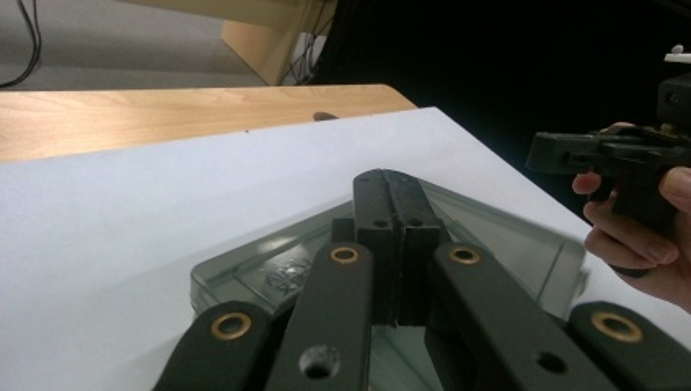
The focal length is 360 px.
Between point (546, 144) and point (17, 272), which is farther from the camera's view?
point (546, 144)

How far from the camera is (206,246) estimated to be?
21.8 cm

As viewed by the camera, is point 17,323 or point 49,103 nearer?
point 17,323

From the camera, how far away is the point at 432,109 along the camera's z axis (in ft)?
1.95

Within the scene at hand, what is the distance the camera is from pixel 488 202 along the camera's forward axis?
434 mm

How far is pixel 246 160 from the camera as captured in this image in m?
0.30

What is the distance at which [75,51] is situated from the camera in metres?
1.45

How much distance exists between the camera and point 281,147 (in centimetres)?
33.3

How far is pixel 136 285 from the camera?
18.3cm

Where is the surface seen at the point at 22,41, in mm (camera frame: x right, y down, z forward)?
(-1230, -587, 1339)

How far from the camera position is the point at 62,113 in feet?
0.91

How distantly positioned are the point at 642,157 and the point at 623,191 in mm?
35

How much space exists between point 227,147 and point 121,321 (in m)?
0.17

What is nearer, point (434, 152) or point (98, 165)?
point (98, 165)

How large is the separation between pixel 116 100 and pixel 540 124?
1.06 meters

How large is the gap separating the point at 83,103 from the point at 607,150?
0.40m

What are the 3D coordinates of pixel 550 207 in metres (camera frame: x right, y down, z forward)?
(0.292, 0.017, 0.502)

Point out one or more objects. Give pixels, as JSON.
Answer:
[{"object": "box", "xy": [522, 245]}]
